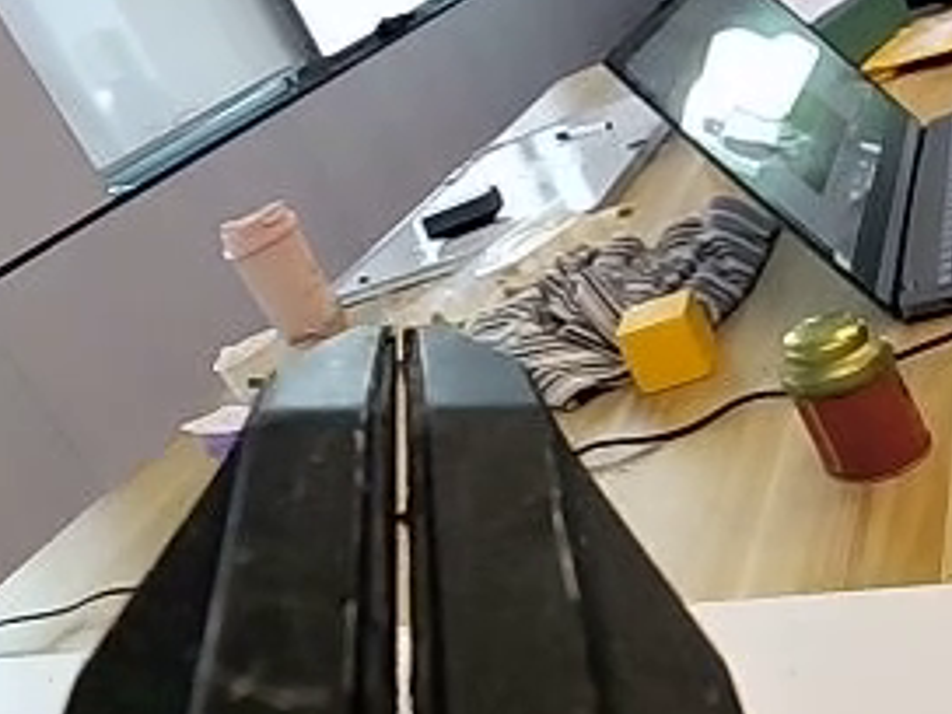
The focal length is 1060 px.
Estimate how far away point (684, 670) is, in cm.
6.2
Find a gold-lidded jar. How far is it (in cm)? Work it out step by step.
Position in the image: (852, 400)
Edges: (816, 318), (887, 478)
Size in the image = √((887 − 816)² + (478 − 318)²) = 175 px
Real size ≈ 8.6 cm
Distance from the camera = focal length × real size / size in the image = 1060 × 8.6 / 175 = 52.1 cm
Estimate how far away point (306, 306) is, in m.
1.185
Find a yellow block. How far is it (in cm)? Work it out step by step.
Position in the image: (666, 344)
Edges: (624, 357), (714, 327)
Size in the image = √((714 − 624)² + (357 − 327)²) = 95 px
Real size ≈ 6.4 cm
Distance from the camera = focal length × real size / size in the image = 1060 × 6.4 / 95 = 71.4 cm
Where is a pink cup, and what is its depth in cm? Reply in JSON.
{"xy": [281, 267], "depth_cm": 117.0}
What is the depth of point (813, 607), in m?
0.446
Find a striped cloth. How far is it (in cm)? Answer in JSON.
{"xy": [572, 309], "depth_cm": 85.0}
